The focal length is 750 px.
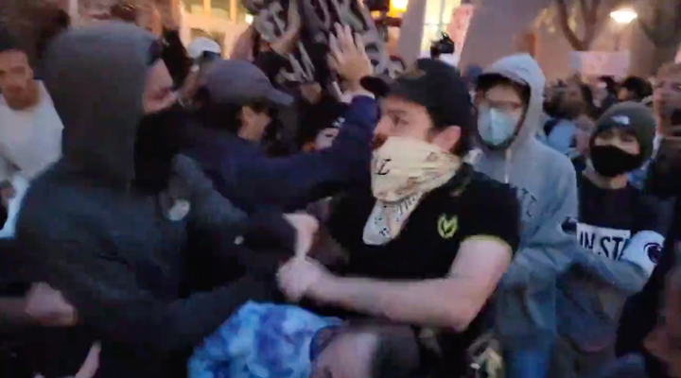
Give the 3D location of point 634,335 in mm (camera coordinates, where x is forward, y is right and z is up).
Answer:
(1657, 645, -321)

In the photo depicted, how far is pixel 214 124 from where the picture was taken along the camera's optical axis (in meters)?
1.68

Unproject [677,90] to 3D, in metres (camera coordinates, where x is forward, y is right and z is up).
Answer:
(2.22, 0.99, 0.29)

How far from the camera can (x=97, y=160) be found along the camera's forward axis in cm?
144

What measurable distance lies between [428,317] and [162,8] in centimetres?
99

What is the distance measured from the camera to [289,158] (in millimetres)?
1741

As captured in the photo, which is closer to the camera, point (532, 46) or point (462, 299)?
point (462, 299)

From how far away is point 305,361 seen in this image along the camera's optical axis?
1516 mm

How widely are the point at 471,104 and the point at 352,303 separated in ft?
1.62

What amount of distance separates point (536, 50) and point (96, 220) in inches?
57.9

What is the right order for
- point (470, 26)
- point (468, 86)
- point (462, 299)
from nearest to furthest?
point (462, 299), point (468, 86), point (470, 26)

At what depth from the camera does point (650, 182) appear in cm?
200

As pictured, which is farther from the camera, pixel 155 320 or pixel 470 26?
pixel 470 26

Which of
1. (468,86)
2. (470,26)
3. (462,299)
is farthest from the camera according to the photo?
(470,26)

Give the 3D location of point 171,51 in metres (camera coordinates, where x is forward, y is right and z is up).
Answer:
(1.75, -0.39, 0.32)

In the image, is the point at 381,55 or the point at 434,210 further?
the point at 381,55

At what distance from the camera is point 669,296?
156 cm

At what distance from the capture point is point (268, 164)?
5.54 feet

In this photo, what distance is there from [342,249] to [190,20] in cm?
76

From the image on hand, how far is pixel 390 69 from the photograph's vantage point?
198 cm

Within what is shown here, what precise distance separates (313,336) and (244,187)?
370 mm

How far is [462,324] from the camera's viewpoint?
57.7 inches

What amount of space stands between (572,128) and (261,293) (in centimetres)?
126
